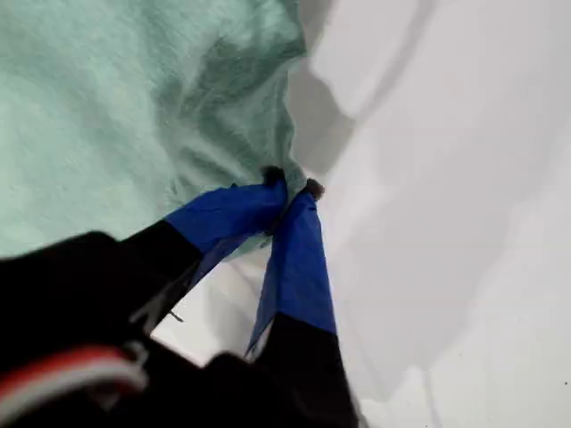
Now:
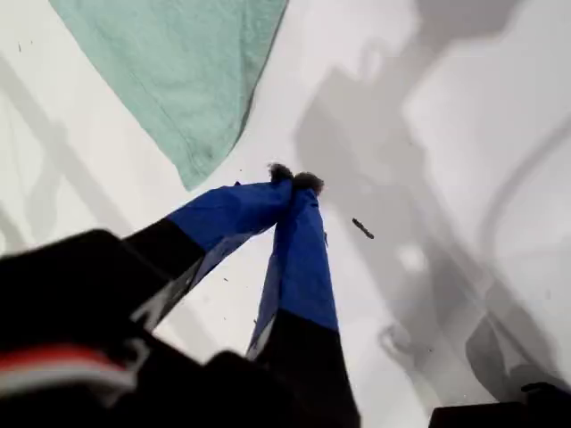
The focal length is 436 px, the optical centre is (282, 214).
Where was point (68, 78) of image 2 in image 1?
out of view
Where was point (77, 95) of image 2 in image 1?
out of view
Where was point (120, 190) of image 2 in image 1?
out of view
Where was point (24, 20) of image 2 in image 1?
out of view
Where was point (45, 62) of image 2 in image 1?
out of view
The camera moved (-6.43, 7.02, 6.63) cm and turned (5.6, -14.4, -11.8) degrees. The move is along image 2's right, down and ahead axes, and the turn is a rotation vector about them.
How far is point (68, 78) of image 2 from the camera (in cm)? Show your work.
Same point in image 1: out of view, so can't triangulate
Depth by eye: about 34.9 cm
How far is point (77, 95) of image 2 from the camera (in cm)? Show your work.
Same point in image 1: out of view, so can't triangulate
Depth by eye: about 34.8 cm
